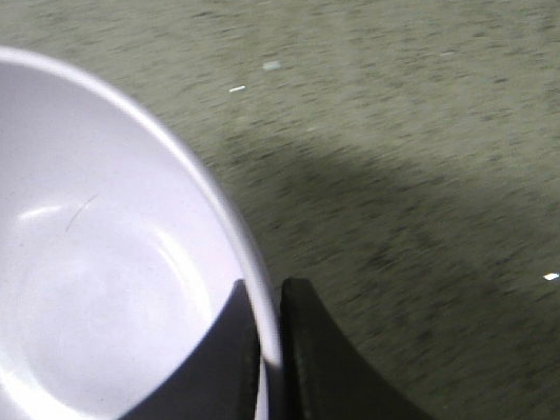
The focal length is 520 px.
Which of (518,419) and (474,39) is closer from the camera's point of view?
(518,419)

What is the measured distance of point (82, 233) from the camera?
155mm

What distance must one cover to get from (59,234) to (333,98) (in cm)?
14.0

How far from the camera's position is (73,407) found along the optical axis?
156mm

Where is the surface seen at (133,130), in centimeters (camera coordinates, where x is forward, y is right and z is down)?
(12.8, -3.6, -2.0)

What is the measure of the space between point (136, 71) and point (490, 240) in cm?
19.6

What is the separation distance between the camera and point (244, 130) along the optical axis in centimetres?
25.4

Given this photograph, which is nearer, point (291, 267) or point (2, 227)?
point (2, 227)

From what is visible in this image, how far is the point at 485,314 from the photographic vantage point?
224 mm

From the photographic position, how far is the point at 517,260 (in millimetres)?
225

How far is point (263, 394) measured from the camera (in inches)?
3.95

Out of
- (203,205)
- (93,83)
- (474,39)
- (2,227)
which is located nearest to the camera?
(93,83)

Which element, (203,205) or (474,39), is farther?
(474,39)

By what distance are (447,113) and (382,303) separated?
0.090m

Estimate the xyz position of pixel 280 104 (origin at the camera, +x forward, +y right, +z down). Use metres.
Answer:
(0.251, 0.000, -0.051)

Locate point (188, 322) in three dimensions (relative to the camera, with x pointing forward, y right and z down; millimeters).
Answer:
(149, -26, 32)

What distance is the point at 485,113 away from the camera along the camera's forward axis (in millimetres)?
234

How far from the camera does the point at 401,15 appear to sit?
0.245 metres

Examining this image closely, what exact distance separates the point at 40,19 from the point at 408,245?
241 millimetres

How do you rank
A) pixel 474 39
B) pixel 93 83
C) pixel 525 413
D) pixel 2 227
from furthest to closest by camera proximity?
pixel 474 39
pixel 525 413
pixel 2 227
pixel 93 83

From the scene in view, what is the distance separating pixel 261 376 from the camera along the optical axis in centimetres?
10.0
